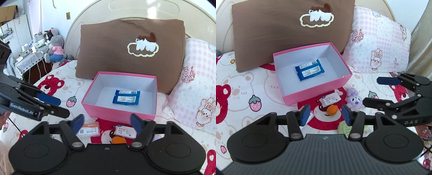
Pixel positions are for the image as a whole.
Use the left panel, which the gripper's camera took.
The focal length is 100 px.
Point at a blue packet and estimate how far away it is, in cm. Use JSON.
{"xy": [126, 97], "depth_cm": 46.8}
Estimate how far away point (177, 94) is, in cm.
35.3
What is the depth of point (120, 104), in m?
0.47
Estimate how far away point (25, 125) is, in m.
0.41
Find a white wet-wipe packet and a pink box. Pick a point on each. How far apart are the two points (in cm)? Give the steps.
White wet-wipe packet: at (125, 132), depth ≈ 36.1 cm
Pink box: at (118, 114), depth ≈ 35.4 cm
Offset across the image ≈ 8.1 cm
Depth offset = 36.1 - 35.4 = 0.7 cm
Distance = √(offset across the image² + depth offset²) = √(8.1² + 0.7²) = 8.1 cm
